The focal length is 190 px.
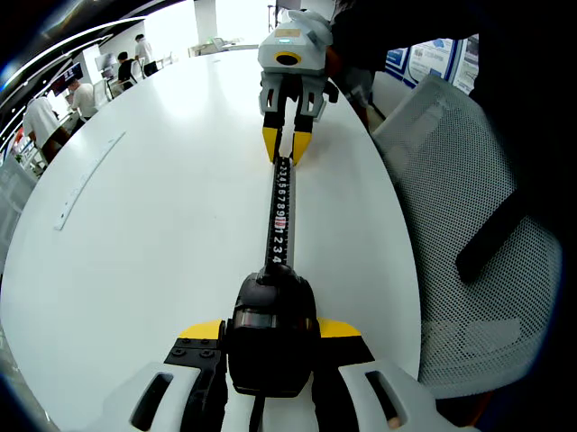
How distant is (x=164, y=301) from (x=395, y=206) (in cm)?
30.2

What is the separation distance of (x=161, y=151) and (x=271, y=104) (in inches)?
8.31

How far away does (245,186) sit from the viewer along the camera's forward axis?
23.2 centimetres

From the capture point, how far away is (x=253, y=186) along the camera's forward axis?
23.2 centimetres

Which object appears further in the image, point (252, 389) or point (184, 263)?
point (184, 263)

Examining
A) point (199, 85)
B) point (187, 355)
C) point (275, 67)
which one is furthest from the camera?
point (199, 85)

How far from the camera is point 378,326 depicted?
0.152m

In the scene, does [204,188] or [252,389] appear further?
[204,188]

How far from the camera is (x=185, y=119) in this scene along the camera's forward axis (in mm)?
334

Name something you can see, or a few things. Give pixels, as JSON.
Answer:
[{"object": "grey mesh chair", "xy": [469, 234]}]

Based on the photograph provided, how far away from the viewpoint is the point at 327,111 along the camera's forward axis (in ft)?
1.170

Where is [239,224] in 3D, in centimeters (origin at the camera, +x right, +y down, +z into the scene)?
(-4.3, -0.4, 20.4)

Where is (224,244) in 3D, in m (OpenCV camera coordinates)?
(-0.056, 0.017, 0.192)

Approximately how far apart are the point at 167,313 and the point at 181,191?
6.09 inches

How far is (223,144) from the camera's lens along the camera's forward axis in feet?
0.913

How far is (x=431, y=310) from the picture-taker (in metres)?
0.162

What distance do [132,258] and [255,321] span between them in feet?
0.635

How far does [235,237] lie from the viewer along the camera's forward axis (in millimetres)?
197
